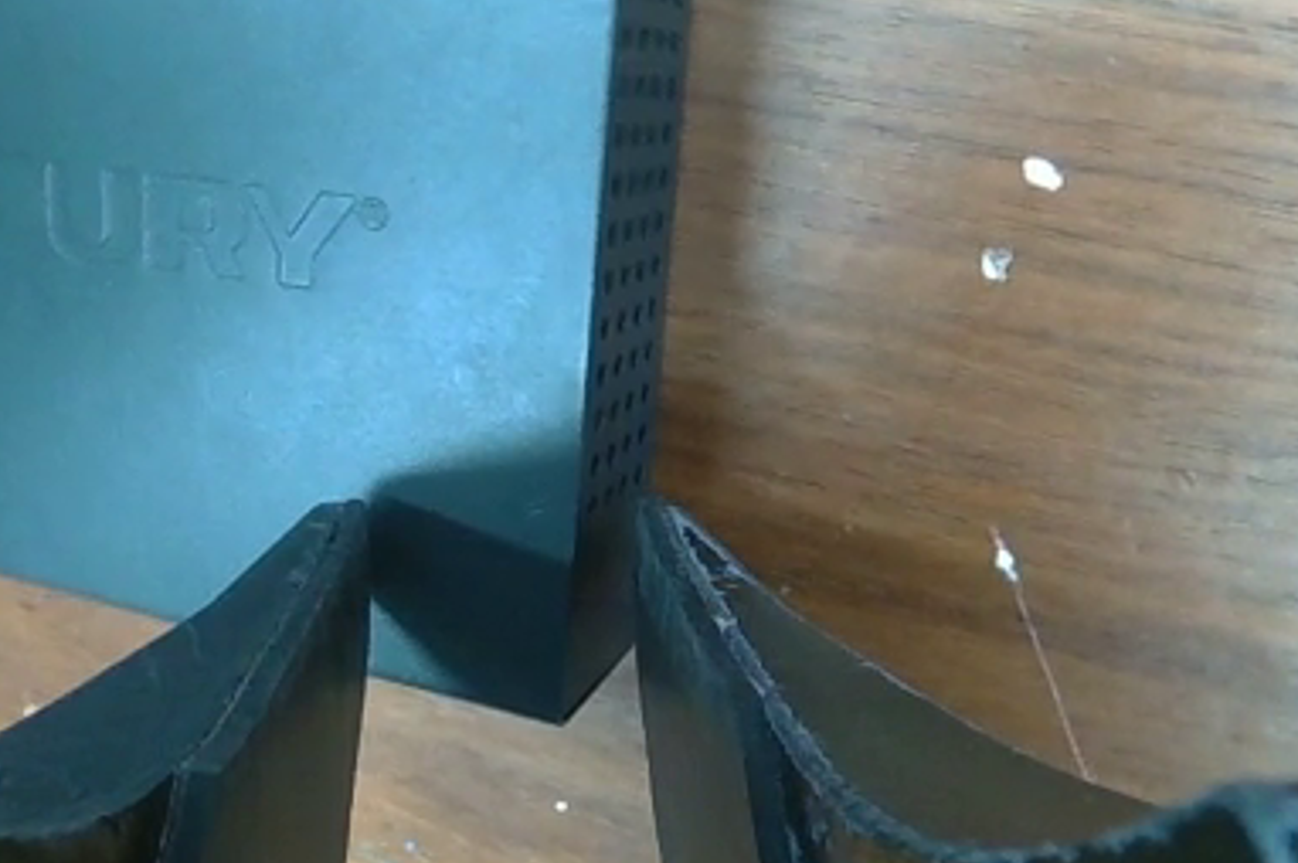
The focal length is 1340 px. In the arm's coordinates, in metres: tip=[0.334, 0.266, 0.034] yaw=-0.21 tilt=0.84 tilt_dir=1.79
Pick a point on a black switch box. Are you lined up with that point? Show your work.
Black switch box: pixel (141, 164)
Spot straight below the gripper: (500, 531)
Gap right in the picture ~ -0.042 m
Gap up in the picture ~ 0.041 m
Picture right, in the arm's axes = (cos(yaw), sin(yaw)) = (cos(-0.21), sin(-0.21)) = (0.978, -0.208)
Picture up, in the arm's axes = (-sin(yaw), cos(yaw)) = (0.208, 0.978)
Move = gap right * picture right + gap up * picture up = -0.042 * (0.978, -0.208) + 0.041 * (0.208, 0.978) = (-0.033, 0.049) m
New position = tip + move = (0.334, 0.266) + (-0.033, 0.049) = (0.301, 0.315) m
Distance to move = sqrt((-0.033)**2 + 0.049**2) = 0.059 m
Lined up (within 0.02 m)? 0.059 >= 0.02, so no
